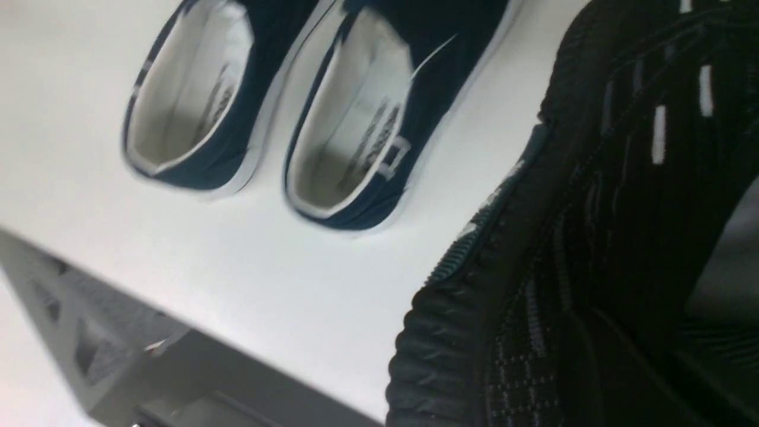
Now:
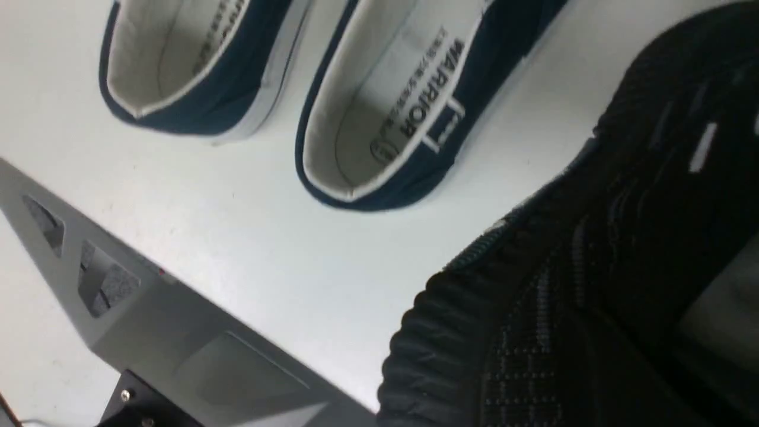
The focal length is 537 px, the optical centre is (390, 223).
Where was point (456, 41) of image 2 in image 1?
[396, 105]
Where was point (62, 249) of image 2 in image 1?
[60, 322]
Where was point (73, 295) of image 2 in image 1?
[70, 365]
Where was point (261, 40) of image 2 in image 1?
[248, 113]
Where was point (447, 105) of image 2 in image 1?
[394, 143]
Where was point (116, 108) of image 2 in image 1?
[135, 170]
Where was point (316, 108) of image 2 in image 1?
[296, 154]
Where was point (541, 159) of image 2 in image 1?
[470, 186]
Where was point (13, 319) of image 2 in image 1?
[10, 395]
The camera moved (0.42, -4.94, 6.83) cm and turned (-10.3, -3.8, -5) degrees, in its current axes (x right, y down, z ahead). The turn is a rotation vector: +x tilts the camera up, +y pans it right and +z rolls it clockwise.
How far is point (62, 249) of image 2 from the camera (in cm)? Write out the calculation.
Match in image 1: (60, 322)
Lens distortion: small
Without the rotation = (60, 322) rotated by (10.3, 3.8, 5) degrees = (108, 197)
Disparity in y = 197 - 249 = -52 px
Pixels from centre = 197 - 223 = -26 px
Depth = (focal length * move down - pixels from centre * move ahead) / disparity = (537 * (-4.94) - (-26) * 6.83) / (-52) = (-2652.78 - (-177.58)) / (-52) = -2475.2 / (-52) = 47.6 cm
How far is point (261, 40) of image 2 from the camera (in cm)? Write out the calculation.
Match in image 1: (248, 113)
Lens distortion: small
Without the rotation = (248, 113) rotated by (10.3, 3.8, 5) degrees = (293, -1)
Disparity in y = -1 - 40 = -41 px
Pixels from centre = -1 - 223 = -224 px
Depth = (focal length * move down - pixels from centre * move ahead) / disparity = (537 * (-4.94) - (-224) * 6.83) / (-41) = (-2652.78 - (-1529.92)) / (-41) = -1122.86 / (-41) = 27.4 cm
